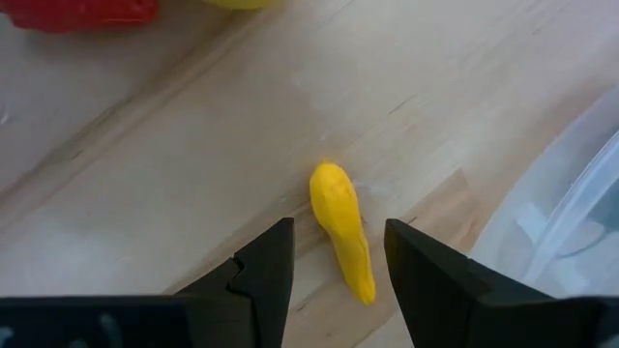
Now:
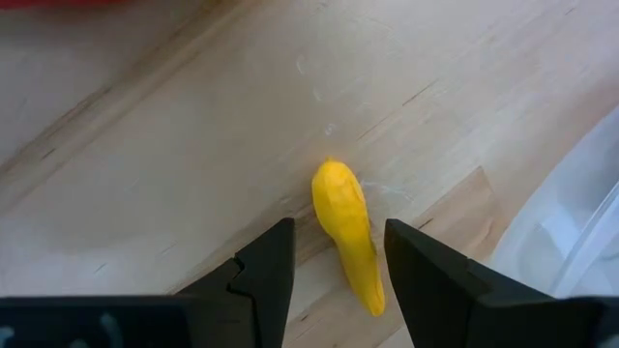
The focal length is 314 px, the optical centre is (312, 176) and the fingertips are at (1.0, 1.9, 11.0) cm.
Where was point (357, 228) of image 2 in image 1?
[350, 225]
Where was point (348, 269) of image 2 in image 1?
[342, 262]
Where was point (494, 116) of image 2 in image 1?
[471, 124]
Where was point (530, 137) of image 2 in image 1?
[503, 143]
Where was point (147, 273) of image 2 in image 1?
[151, 268]
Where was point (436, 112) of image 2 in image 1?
[420, 119]
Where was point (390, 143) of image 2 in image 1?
[378, 147]
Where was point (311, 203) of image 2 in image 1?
[309, 201]
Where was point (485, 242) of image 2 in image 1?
[466, 237]
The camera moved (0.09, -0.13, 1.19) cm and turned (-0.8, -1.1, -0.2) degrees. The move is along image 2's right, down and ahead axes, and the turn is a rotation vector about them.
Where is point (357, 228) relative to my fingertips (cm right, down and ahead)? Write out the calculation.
Same point in image 1: (350, 225)
Lens distortion: small
Without the rotation = (350, 225) rotated by (0.8, 1.1, 0.2) degrees = (356, 221)
Parallax in y = 221 - 228 = -7 px, too small to triangulate
Estimated depth: about 10.2 cm
Right of the camera = (x - centre x) * depth / focal length = (357 - 312) * 10.2 / 314 = 1.5 cm
Down from the camera = (y - centre y) * depth / focal length = (228 - 176) * 10.2 / 314 = 1.7 cm
From the fingertips = (right, down, depth) - fingertips = (1.5, 1.7, 10.2) - (1.0, 1.9, 11.0) = (0.5, -0.2, -0.8) cm
If I closed now, would that point be between the fingertips? yes
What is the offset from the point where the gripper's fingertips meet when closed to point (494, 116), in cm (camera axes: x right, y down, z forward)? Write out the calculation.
Same point in image 1: (471, 124)
Lens distortion: small
Without the rotation = (471, 124) rotated by (0.8, 1.1, 0.2) degrees = (479, 120)
Parallax in x = 479 - 494 = -15 px
Pixels from centre = 479 - 312 = 167 px
Depth = (focal length * move right - pixels from centre * move ahead) / parallax = (314 * 0.09 - 167 * 1.19) / (-15) = (28.26 - 198.73) / (-15) = -170.47 / (-15) = 11.4 cm
Right of the camera = (x - centre x) * depth / focal length = (494 - 312) * 11.4 / 314 = 6.6 cm
Down from the camera = (y - centre y) * depth / focal length = (116 - 176) * 11.4 / 314 = -2.2 cm
From the fingertips = (right, down, depth) - fingertips = (6.6, -2.2, 11.4) - (1.0, 1.9, 11.0) = (5.6, -4.1, 0.4) cm
If I closed now, would that point be between the fingertips? no
